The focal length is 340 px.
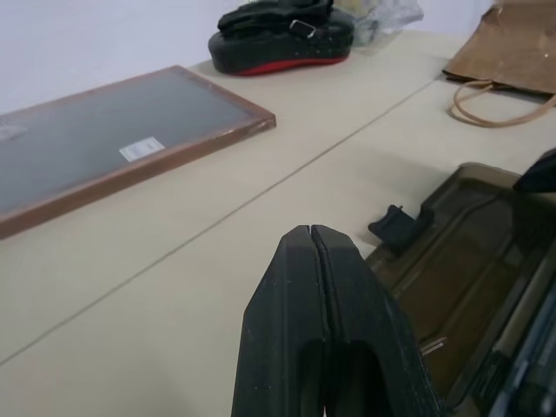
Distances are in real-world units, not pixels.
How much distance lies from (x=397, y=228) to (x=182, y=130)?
26.9 cm

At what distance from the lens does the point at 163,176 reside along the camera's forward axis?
34.4 centimetres

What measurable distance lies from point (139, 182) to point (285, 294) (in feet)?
1.013

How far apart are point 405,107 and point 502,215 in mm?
215

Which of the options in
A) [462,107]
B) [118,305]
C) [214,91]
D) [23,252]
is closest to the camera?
[118,305]

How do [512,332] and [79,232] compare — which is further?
[79,232]

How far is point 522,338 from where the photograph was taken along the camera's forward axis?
0.557 feet

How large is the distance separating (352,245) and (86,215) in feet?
0.968

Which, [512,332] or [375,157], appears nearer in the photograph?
[512,332]

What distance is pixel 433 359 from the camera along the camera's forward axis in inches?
6.69

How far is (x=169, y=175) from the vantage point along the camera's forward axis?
1.129ft

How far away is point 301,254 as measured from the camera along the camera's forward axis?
2.91 inches

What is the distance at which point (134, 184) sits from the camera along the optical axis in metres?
0.336

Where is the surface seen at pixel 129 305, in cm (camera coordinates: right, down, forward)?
(-9.7, 6.3, 22.3)

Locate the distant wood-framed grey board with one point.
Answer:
(103, 144)

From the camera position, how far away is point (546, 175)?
0.734 feet

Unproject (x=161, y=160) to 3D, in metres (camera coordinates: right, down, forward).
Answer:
(-0.120, -0.051, 0.350)

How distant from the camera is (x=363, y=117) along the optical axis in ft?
1.322
